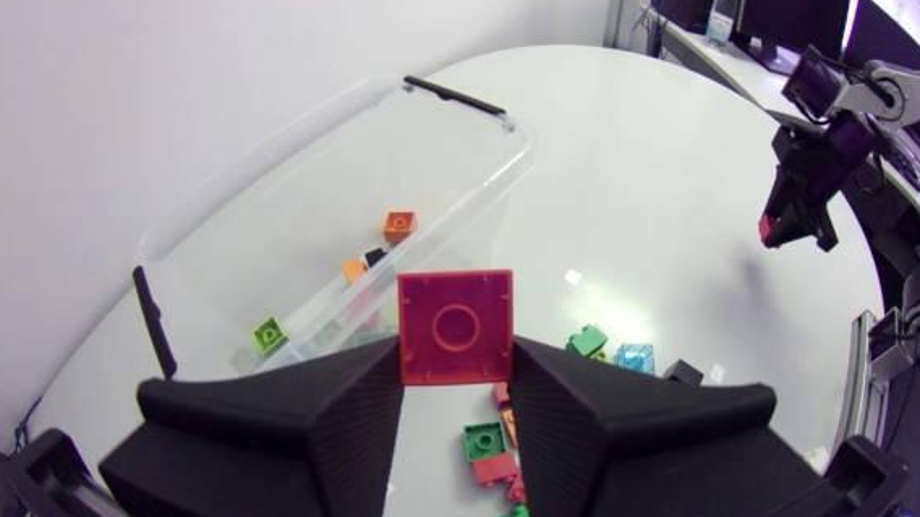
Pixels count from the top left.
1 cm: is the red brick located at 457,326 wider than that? Yes.
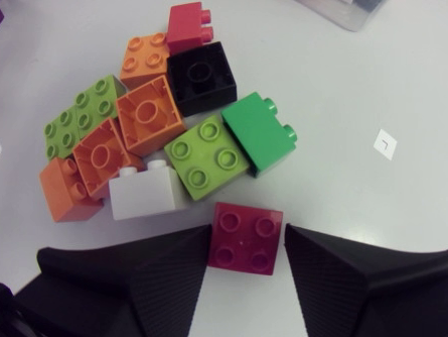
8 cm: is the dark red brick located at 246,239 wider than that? No.
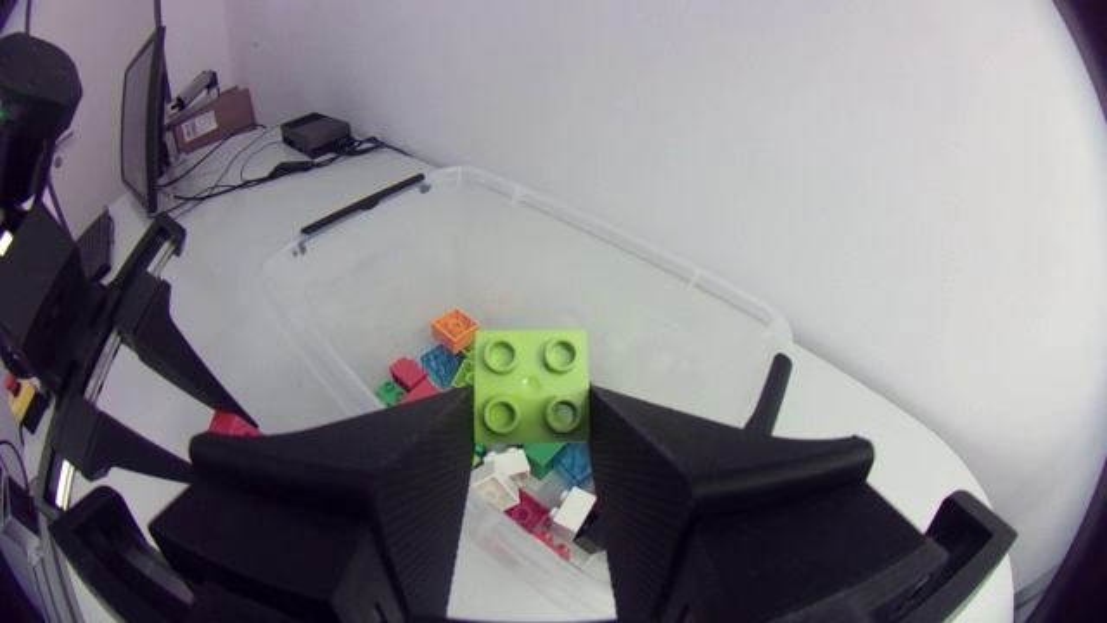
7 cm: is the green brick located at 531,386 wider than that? No.
